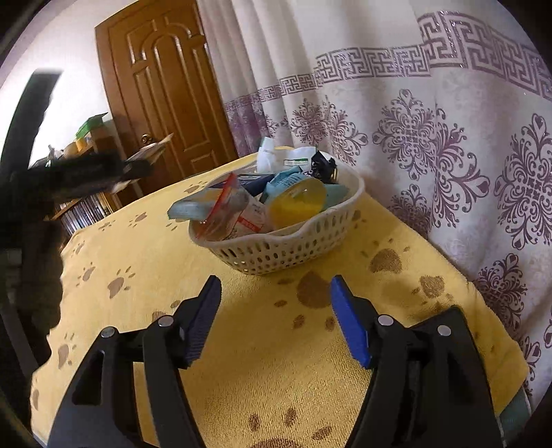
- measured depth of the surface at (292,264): 199 millimetres
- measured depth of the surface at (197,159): 1330 millimetres
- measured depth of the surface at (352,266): 189 millimetres
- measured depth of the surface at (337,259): 203 millimetres
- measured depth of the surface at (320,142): 575 millimetres
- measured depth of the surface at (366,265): 182 millimetres
